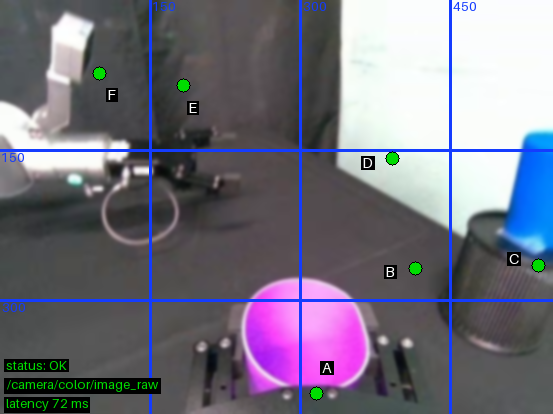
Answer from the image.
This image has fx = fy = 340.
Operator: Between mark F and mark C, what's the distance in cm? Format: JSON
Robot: {"estimate_cm": 79.1}
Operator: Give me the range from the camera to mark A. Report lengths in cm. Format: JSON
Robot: {"estimate_cm": 10.3}
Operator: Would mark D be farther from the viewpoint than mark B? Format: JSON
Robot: {"estimate": true}
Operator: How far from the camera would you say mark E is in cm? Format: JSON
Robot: {"estimate_cm": 81.1}
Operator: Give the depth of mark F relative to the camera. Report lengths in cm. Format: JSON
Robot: {"estimate_cm": 70.3}
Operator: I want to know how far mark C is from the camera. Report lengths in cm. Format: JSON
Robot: {"estimate_cm": 25.3}
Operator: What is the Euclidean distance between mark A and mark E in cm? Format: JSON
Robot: {"estimate_cm": 82.4}
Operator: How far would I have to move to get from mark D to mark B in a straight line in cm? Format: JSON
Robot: {"estimate_cm": 56.6}
